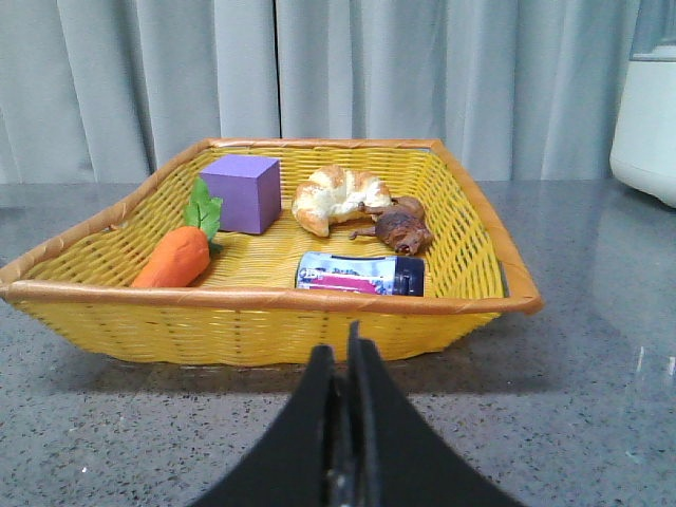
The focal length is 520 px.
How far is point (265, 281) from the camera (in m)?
0.417
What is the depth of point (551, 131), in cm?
74.1
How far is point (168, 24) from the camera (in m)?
0.712
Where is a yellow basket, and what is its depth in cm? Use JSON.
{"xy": [243, 316], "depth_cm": 26.5}
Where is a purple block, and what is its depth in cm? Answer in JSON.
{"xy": [245, 180], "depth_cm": 48.3}
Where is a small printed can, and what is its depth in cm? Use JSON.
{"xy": [391, 275], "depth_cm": 31.1}
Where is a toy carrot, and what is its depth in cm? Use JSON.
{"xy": [182, 254], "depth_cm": 39.3}
